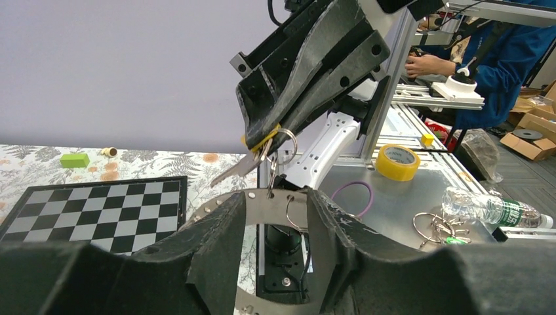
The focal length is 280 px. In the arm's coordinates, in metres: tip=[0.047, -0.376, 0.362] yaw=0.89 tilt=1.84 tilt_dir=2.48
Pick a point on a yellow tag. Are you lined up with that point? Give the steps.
Yellow tag: at (275, 130)
Spot straight below the gripper: below the picture
Offset right in the picture ≈ -0.002 m
Offset up in the picture ≈ 0.023 m
Picture right, in the arm's axes = (cos(yaw), sin(yaw)) = (cos(0.89), sin(0.89)) = (0.629, 0.777)
Picture up, in the arm's axes = (-sin(yaw), cos(yaw)) = (-0.777, 0.629)
Move = offset right * picture right + offset up * picture up = -0.002 * (0.629, 0.777) + 0.023 * (-0.777, 0.629) = (-0.019, 0.013) m
Target = tip + move = (0.047, -0.376) + (-0.019, 0.013) = (0.028, -0.363) m
Length of the move = sqrt((-0.019)^2 + 0.013^2) = 0.023 m
Lined up (within 0.02 m)? 0.023 >= 0.02, so no
